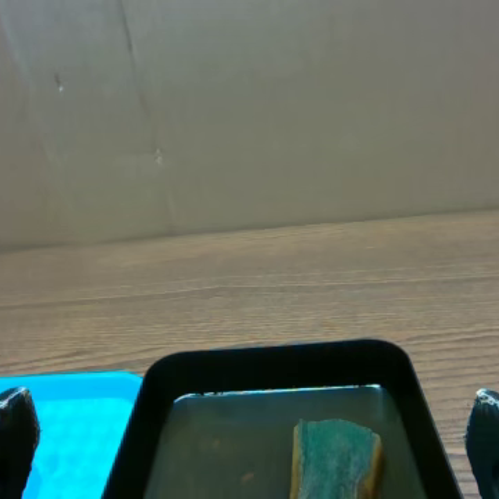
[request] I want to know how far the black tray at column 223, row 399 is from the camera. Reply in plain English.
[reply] Depth: 13.6 inches.
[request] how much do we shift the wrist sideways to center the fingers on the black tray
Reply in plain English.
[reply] Probably 0.8 inches left.
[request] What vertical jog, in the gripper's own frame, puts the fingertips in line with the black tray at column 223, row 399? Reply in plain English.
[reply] Go 7.0 inches down.
